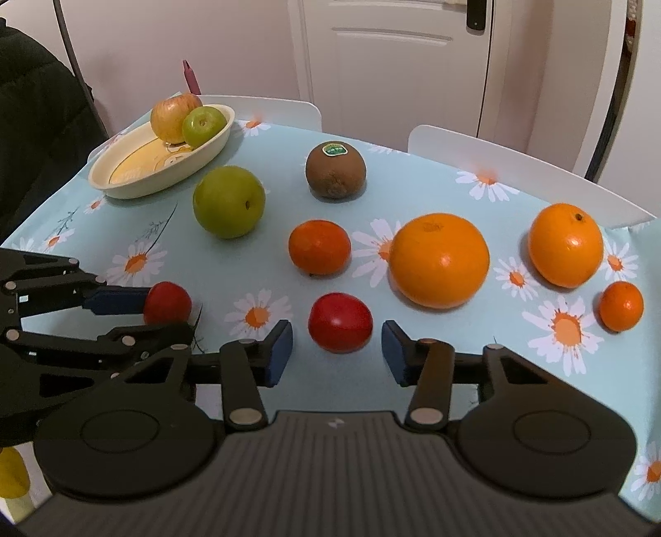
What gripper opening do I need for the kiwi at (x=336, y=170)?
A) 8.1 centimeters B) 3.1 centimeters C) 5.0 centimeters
C)
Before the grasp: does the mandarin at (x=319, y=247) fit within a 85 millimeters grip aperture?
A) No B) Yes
B)
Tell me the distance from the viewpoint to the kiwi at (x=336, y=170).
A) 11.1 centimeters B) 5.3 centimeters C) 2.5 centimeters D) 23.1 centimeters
D)
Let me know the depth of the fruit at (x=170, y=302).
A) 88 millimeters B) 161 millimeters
B)
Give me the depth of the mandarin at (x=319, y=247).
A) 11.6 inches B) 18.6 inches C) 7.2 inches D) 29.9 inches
C)
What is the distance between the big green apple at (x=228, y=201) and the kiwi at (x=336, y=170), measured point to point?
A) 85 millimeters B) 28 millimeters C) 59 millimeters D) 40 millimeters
A)
